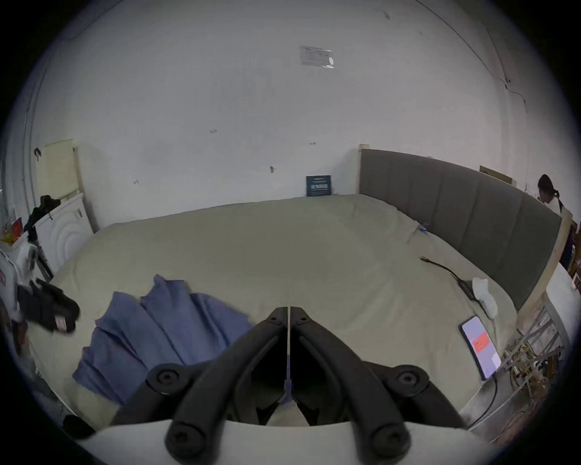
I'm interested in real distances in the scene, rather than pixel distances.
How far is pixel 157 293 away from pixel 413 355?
2.016ft

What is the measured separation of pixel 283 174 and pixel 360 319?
3.130 feet

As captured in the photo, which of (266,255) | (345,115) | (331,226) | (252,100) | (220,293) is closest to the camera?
(220,293)

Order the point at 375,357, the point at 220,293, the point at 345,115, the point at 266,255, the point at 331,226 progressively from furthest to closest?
the point at 345,115 > the point at 331,226 > the point at 266,255 > the point at 220,293 > the point at 375,357

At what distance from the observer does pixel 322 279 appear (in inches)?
16.43

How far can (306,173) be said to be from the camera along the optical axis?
1087mm

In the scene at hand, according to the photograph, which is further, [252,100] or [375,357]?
[252,100]

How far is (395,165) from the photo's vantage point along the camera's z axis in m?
0.703

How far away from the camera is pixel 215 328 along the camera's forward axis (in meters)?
0.292

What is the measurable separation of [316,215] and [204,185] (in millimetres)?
735

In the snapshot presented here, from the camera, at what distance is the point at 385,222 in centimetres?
63.4

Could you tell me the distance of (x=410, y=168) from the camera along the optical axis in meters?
0.607

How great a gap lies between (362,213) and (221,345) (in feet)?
2.406

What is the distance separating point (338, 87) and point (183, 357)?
144.9cm

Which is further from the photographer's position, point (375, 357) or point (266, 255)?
point (266, 255)

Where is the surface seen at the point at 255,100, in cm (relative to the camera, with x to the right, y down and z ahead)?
(-21.2, -79.1, 81.5)

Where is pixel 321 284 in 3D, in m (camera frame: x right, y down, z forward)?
(0.074, 0.125, 0.402)

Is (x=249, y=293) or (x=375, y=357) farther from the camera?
(x=249, y=293)

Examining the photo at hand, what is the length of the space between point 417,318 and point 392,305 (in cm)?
6.9

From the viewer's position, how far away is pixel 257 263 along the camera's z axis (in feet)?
1.596

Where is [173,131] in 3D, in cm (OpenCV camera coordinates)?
(-72.8, -63.0, 78.3)

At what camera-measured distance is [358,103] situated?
0.911 meters

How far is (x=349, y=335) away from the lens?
0.277 metres
